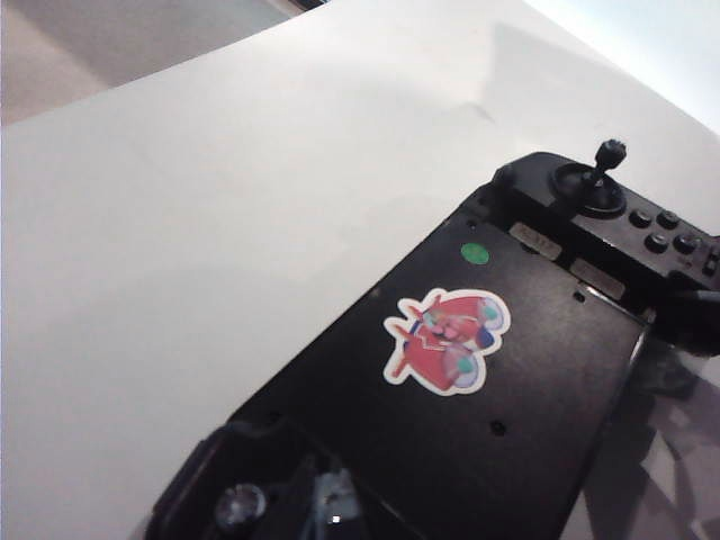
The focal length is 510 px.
1. Estimate depth: the surface at (277,29). Give it in cm.
26.9 centimeters.
2. Which has more distance from the camera: the surface at (447,327) or the surface at (66,163)?
The surface at (66,163).
3. Length of the straight line joining the surface at (601,502) and the surface at (447,327), in cm?
8.0 centimeters.
4. Estimate the distance between the camera and the surface at (536,477). Give it in cm.
13.3 centimeters.
